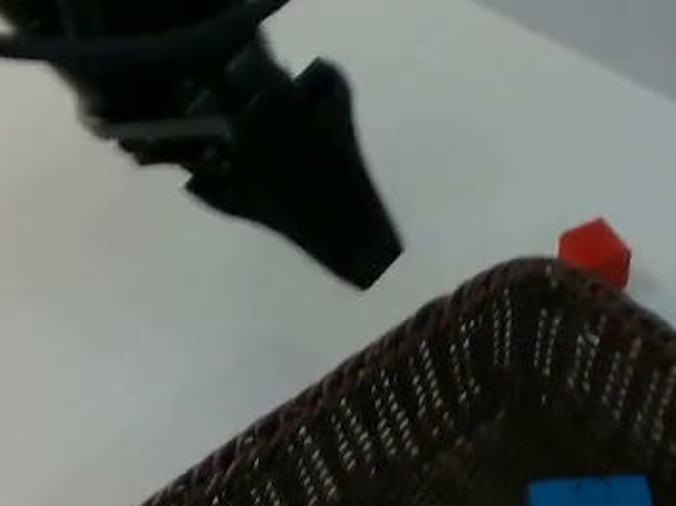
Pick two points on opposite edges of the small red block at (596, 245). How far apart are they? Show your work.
True size ~ 3.7 cm
Endpoints: (567, 231), (629, 262)
Size in the image = sqrt((629 - 567)**2 + (262 - 231)**2) = 69 px
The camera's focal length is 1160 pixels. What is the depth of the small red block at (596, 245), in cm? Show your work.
Depth = focal length * true size / size in the image = 1160 * 3.7 / 69 = 62.2 cm
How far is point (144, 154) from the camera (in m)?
0.350
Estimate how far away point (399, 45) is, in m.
0.818
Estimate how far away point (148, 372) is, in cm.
61.3
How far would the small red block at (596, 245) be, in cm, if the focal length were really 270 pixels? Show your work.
Depth = focal length * true size / size in the image = 270 * 3.7 / 69 = 14.5 cm
